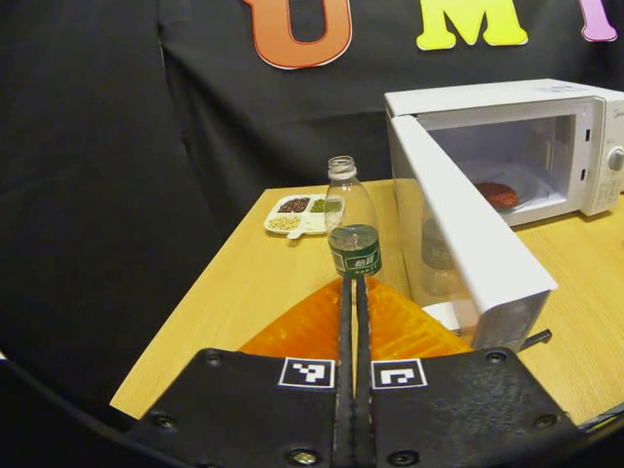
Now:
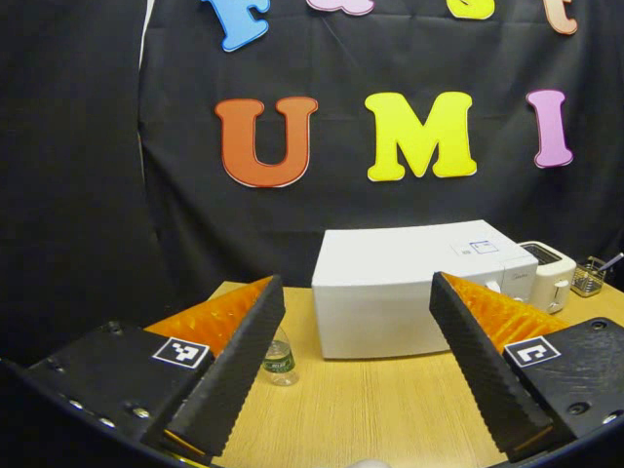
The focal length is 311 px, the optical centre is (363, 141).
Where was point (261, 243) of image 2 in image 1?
[303, 130]
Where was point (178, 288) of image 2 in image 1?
[213, 207]
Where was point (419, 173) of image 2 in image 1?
[470, 40]
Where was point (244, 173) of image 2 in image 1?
[280, 55]
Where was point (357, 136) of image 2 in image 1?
[400, 7]
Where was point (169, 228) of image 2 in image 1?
[198, 135]
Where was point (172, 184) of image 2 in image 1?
[199, 83]
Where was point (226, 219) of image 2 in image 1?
[264, 113]
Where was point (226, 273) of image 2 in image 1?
[267, 178]
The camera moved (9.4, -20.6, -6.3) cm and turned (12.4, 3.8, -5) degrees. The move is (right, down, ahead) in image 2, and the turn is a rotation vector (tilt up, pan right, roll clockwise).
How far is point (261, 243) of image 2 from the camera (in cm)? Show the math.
In image 1: (303, 130)
Lens distortion: too large to triangulate
Depth ~ 86.6 cm
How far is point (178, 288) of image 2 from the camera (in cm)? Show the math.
In image 1: (213, 207)
Lens distortion: too large to triangulate
Depth ~ 79.3 cm
